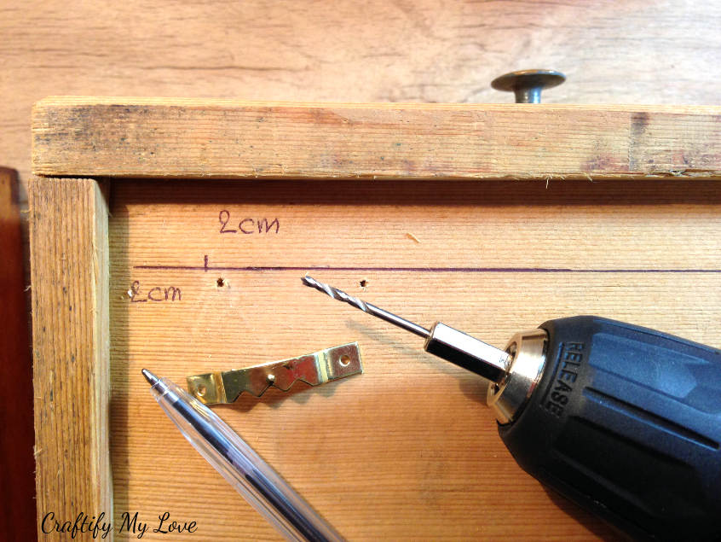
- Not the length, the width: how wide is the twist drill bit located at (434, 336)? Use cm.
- 0.6cm
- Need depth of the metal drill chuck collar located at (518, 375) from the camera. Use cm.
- 12.1cm
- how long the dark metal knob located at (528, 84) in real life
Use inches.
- 0.7in
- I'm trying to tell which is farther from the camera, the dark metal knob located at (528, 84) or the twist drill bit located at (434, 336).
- the dark metal knob
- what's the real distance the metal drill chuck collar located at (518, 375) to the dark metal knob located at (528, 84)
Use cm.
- 7.1cm
